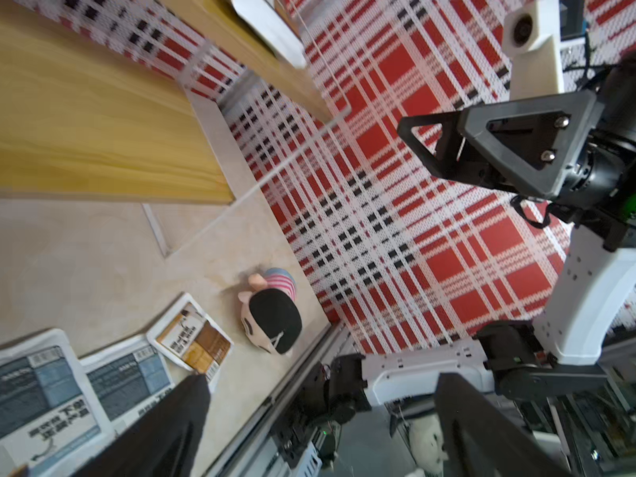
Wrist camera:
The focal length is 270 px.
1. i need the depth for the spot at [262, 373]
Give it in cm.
48.7
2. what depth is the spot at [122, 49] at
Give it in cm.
59.4
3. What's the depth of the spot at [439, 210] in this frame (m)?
0.675
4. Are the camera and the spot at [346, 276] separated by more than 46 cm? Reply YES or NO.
YES
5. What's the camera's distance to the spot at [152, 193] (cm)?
27.3
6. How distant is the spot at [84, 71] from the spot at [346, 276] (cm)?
66.6
